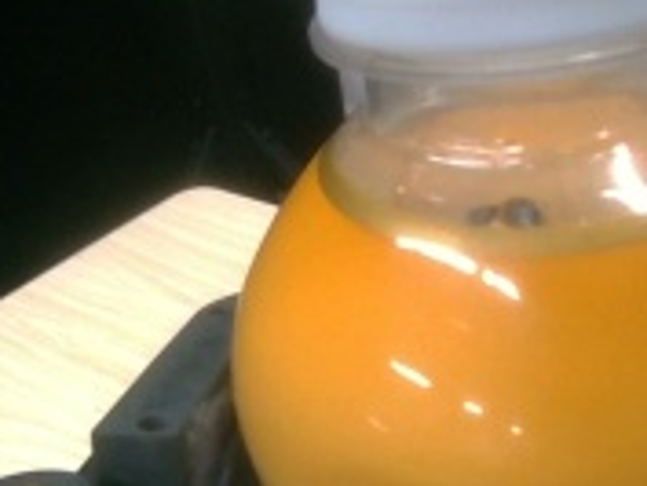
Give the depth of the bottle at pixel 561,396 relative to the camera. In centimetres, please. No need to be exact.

6

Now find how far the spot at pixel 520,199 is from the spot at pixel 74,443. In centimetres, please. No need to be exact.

41

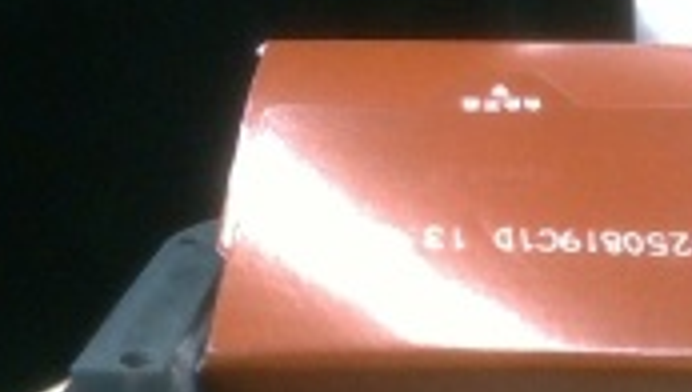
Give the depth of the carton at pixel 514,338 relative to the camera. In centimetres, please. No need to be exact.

7

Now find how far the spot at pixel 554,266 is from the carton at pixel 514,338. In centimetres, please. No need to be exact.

1

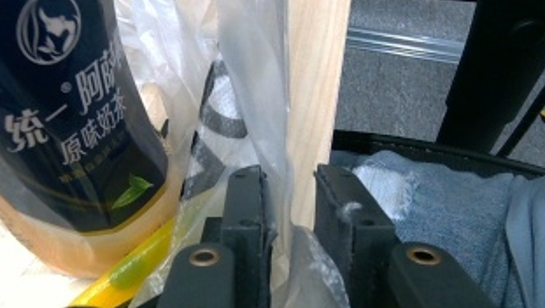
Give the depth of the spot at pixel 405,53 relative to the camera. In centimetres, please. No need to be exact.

109

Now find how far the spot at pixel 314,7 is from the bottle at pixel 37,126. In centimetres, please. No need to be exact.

19

